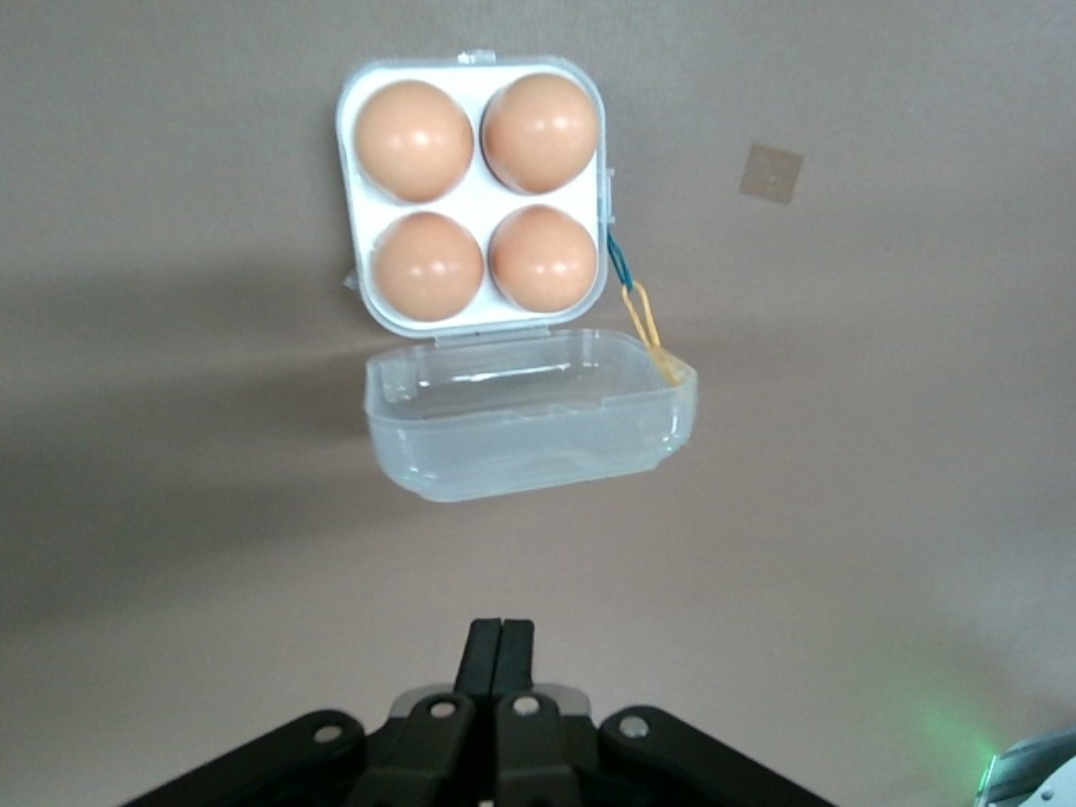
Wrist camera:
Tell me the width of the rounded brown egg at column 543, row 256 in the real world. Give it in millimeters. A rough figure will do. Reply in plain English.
Width-wise, the rounded brown egg at column 543, row 256 comes in at 41 mm.
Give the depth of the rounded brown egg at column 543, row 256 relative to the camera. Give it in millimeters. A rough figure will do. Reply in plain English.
From the lens, the rounded brown egg at column 543, row 256 is about 246 mm away.
